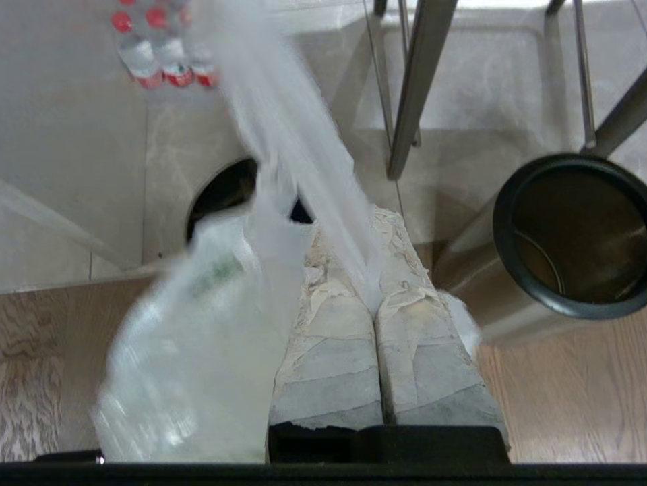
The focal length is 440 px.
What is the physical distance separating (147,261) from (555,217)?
0.718 meters

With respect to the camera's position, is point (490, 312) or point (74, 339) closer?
point (490, 312)

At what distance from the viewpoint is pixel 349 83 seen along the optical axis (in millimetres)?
953

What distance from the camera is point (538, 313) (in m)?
0.518

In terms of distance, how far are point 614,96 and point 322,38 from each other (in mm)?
651

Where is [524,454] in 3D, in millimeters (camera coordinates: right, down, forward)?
(332, 349, 710)

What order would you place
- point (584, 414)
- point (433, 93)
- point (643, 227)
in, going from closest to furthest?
1. point (643, 227)
2. point (584, 414)
3. point (433, 93)

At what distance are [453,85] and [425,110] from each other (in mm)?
91

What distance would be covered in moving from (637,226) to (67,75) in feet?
2.682

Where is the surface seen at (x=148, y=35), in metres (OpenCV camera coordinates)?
(-0.317, -0.374, 0.783)

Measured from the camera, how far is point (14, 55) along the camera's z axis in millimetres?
534

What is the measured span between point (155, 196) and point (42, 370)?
37.8 centimetres

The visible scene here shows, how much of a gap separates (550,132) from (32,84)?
0.914 m

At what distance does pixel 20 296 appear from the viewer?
2.703 feet

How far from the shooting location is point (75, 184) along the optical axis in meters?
0.634

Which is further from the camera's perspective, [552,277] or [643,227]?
[552,277]

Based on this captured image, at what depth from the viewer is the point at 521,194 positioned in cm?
53.1

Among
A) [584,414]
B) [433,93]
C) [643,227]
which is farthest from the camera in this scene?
[433,93]

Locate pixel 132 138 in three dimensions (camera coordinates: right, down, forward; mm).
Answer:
(-374, -203, 848)

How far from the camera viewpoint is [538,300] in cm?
48.7

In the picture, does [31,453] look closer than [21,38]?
No

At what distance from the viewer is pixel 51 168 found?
0.583 meters

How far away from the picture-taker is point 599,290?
1.923 ft
